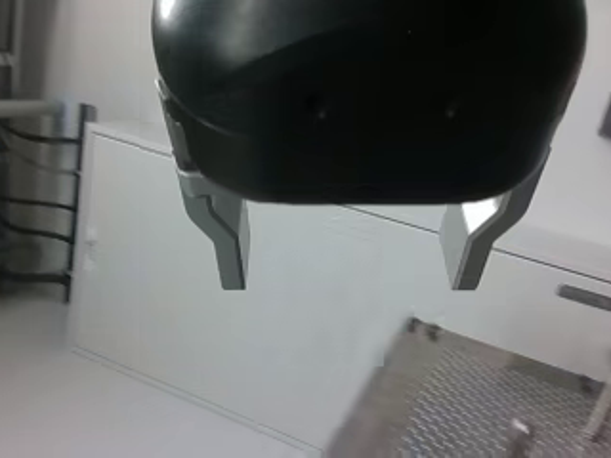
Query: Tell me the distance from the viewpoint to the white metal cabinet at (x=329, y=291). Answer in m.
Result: Approx. 1.418 m
